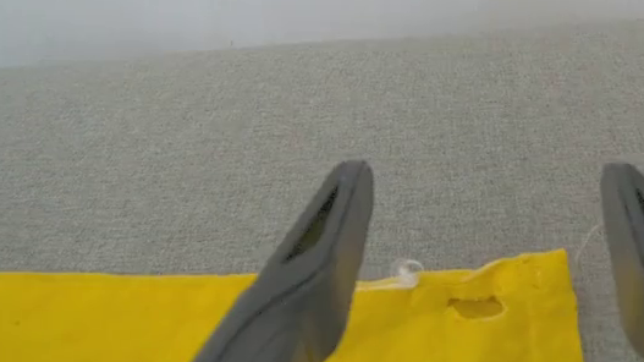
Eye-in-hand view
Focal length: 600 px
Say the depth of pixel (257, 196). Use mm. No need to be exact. That's 282 mm.
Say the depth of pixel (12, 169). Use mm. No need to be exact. That's 335 mm.
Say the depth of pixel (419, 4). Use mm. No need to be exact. That's 499 mm.
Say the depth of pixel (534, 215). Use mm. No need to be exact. That's 242 mm.
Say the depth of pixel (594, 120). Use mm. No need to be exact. That's 279 mm.
